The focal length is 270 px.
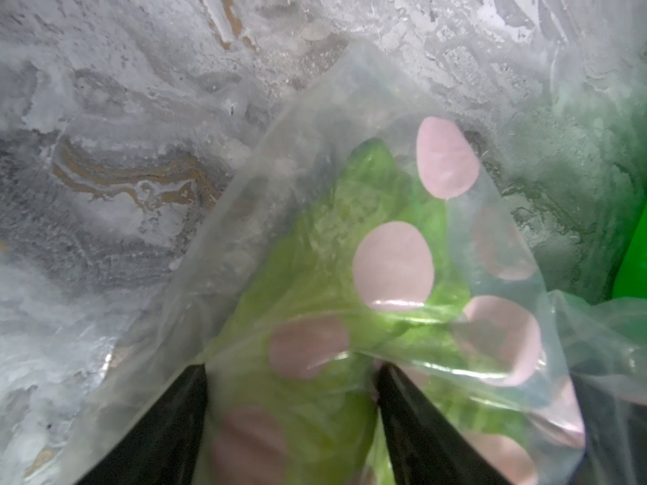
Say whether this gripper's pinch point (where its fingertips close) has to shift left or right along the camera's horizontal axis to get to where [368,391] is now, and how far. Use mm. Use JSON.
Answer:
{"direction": "right", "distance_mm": 25}

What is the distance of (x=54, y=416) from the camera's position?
0.101 meters

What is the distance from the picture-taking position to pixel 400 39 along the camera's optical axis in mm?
141

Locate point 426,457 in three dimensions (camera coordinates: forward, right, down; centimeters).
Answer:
(7.0, 2.4, 4.8)

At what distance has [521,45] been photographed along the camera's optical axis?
0.175 metres

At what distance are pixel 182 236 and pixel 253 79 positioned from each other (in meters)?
0.071

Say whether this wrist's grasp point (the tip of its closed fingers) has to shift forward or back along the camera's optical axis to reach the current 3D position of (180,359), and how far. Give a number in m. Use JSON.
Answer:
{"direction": "forward", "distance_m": 0.019}

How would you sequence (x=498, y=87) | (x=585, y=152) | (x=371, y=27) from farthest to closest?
(x=585, y=152)
(x=498, y=87)
(x=371, y=27)

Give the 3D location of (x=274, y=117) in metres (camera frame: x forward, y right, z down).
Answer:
(0.120, -0.023, -0.054)

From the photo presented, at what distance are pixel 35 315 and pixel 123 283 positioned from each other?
31 millimetres

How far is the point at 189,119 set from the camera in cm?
10.6

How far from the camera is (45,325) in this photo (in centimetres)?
9.5

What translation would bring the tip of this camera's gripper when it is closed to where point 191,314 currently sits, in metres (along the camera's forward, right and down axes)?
(0.019, -0.048, -0.016)

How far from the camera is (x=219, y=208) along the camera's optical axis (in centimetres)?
11.6

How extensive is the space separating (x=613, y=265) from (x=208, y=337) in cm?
31.3

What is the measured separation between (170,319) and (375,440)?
0.296 ft

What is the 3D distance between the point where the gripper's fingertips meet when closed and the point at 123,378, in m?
0.075

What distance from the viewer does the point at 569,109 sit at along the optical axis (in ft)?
0.657

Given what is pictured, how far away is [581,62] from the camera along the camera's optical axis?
0.653 feet

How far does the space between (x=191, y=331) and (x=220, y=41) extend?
0.117m

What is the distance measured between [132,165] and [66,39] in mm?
46

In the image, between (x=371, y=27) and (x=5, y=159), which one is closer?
(x=5, y=159)

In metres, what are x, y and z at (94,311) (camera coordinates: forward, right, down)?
(0.101, -0.093, 0.026)

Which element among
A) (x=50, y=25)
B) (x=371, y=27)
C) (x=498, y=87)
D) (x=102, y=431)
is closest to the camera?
(x=50, y=25)

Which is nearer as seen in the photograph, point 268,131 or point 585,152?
point 268,131

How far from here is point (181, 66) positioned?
10.2 cm

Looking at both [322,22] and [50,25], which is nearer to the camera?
[50,25]
